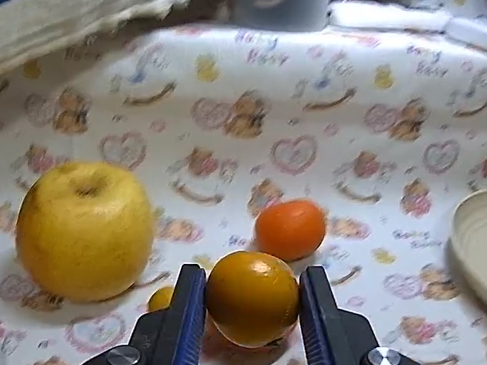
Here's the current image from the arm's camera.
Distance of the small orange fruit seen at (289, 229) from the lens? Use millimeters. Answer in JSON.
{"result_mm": 274}

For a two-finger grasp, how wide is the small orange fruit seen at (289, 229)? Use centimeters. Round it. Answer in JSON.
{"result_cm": 5}

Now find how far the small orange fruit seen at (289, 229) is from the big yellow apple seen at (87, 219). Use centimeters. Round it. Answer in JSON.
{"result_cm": 13}

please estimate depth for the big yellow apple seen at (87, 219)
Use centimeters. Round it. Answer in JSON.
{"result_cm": 22}

